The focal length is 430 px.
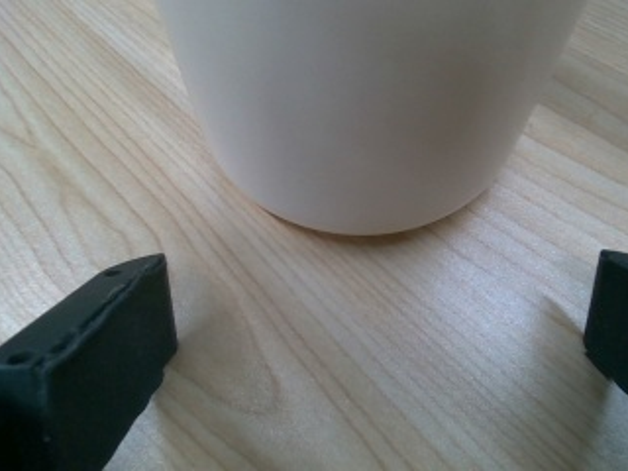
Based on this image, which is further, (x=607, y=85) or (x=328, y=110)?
(x=607, y=85)

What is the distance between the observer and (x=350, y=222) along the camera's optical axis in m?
0.097

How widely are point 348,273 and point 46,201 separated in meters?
0.083

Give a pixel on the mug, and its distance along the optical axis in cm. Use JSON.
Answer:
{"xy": [369, 108], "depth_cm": 6.8}

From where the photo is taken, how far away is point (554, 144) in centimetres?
11.8

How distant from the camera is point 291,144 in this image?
7.9 centimetres

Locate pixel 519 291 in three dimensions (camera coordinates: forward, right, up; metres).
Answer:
(0.100, 0.050, -0.014)

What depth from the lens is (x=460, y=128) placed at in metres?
0.075

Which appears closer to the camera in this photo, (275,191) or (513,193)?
(275,191)

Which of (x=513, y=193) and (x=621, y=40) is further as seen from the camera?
(x=621, y=40)

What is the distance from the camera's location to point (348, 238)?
0.356ft

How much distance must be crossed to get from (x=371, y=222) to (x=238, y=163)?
3.2 centimetres

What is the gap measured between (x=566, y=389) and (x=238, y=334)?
74 millimetres

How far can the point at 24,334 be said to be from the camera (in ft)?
0.197

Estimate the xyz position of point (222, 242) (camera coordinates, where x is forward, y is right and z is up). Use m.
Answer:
(0.110, -0.023, -0.002)

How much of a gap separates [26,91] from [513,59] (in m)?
0.141

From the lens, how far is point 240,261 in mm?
107

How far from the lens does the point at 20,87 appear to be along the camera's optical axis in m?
0.137
